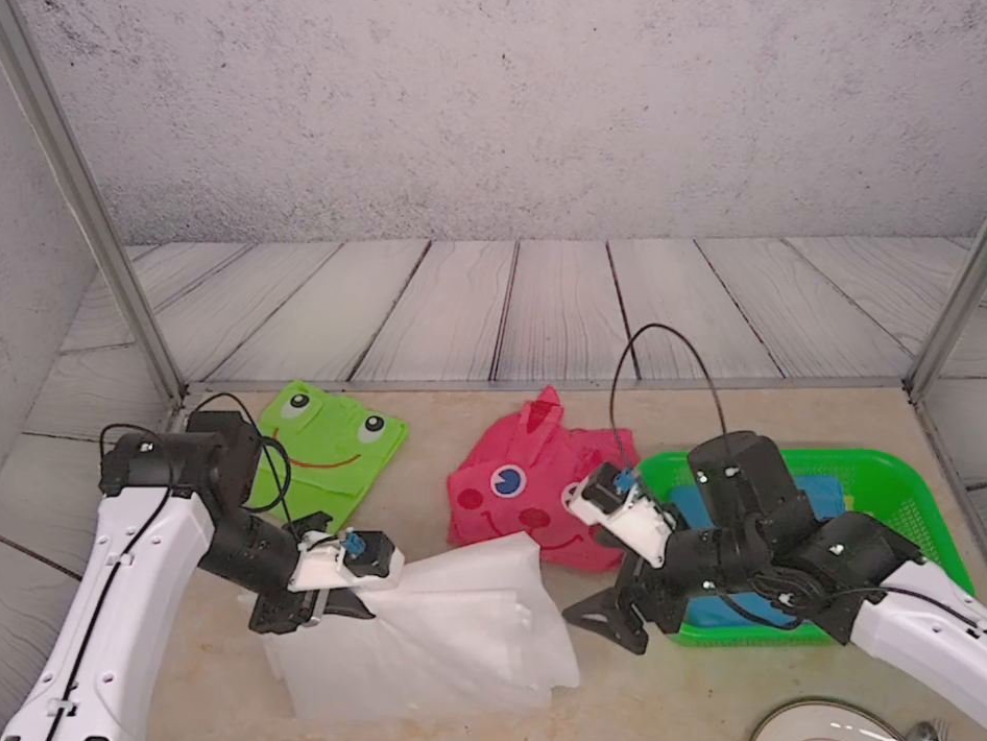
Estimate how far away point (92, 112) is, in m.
0.94
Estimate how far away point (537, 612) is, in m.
0.72
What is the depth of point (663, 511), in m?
0.70
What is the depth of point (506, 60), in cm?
90.6
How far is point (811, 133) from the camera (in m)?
0.97
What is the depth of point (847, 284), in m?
1.13
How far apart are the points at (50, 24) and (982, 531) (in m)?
1.33
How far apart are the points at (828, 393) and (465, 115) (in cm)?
70.1
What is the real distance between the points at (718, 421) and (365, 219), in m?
0.59
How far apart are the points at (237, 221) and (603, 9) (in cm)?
53.3
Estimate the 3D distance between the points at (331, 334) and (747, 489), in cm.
78.5
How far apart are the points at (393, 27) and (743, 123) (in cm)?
42.6
